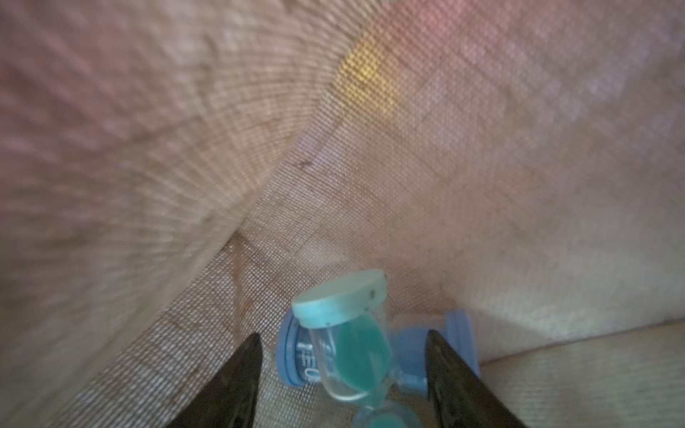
Question: Depth estimate for point 209,387, please. I need it in cm.
Answer: 6.8cm

Question: how about point 479,385, is it farther than 16cm from the camera
Write 1 for yes and 0 for no.
Answer: 0

Question: Looking at this photo, is point 233,345 farther from the camera than point 440,382? Write 1 for yes and 0 for no.
Answer: 1

Question: Tell me how far it is between point 479,385 and point 463,408. I need it in cm.
Answer: 0.7cm

